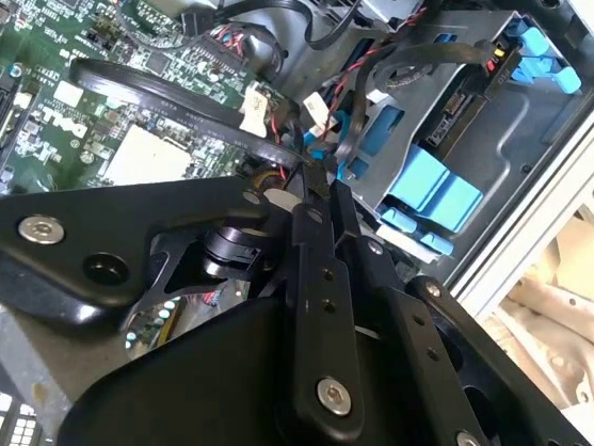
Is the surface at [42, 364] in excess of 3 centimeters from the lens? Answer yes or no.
Yes
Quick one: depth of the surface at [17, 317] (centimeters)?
6.4 centimeters
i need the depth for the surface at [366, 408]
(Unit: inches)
2.9 inches
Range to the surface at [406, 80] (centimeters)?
22.0 centimeters
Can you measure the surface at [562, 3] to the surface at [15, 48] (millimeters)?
290 millimeters
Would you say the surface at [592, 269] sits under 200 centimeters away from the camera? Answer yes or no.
Yes
